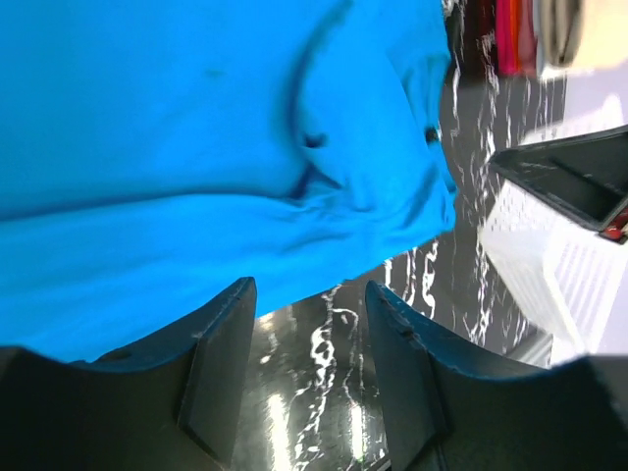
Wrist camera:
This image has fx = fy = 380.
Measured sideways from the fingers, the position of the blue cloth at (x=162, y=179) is 9.3cm left.
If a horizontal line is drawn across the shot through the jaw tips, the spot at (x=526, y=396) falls below it.
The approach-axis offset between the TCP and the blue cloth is 9.8cm.
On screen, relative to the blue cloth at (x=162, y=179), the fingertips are lower.
